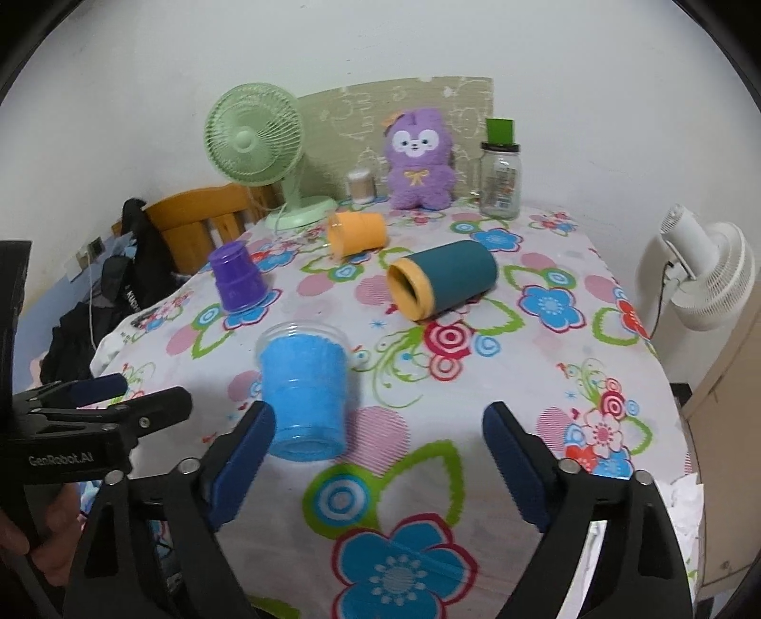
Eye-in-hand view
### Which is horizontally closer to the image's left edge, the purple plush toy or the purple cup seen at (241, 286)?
the purple cup

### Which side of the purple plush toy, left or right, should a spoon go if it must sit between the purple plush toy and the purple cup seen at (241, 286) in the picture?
left

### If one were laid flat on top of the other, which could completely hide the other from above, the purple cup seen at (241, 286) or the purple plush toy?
the purple plush toy

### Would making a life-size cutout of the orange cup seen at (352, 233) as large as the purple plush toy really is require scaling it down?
no

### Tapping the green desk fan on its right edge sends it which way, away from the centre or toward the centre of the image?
away from the centre

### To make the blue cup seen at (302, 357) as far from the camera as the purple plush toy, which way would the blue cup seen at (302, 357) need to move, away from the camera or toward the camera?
away from the camera

